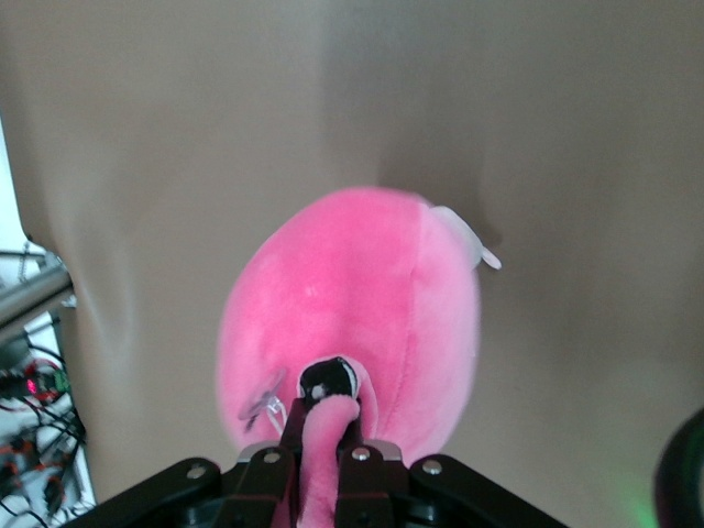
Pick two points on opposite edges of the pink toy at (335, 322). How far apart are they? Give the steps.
Physical span ~ 14.3 cm
Edge pixels: (228, 298), (475, 354)
Span in pixels = sqrt((475 - 228)**2 + (354 - 298)**2) = 253 px
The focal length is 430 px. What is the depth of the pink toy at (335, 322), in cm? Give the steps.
Depth = focal length * physical span / span in pixels = 430 * 14.3 / 253 = 24.3 cm
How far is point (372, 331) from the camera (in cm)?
22.0
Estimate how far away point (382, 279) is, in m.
0.240
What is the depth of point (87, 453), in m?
0.694
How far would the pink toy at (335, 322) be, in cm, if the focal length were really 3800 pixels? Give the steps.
Depth = focal length * physical span / span in pixels = 3800 * 14.3 / 253 = 214.8 cm
